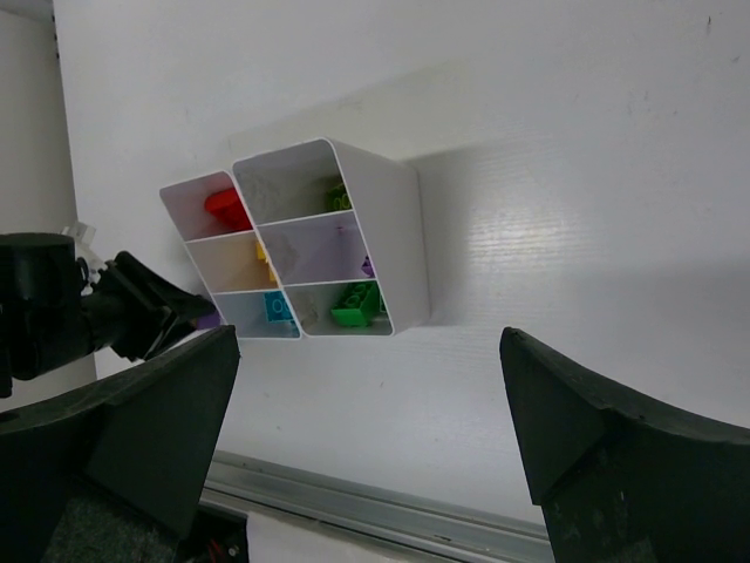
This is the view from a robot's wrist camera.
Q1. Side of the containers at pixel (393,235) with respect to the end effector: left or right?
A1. Right

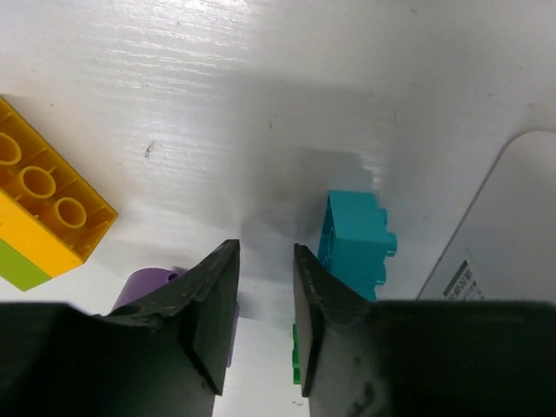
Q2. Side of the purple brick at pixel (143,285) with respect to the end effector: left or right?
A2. Left

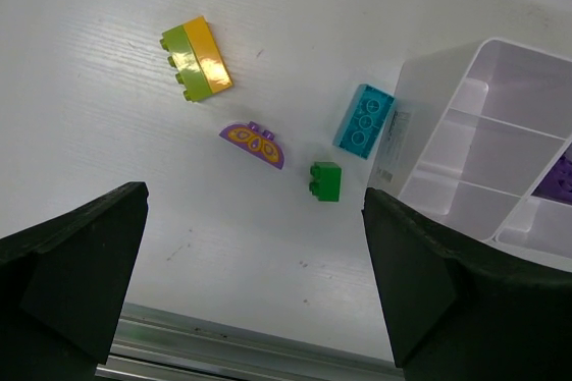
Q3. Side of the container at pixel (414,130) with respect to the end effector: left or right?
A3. Right

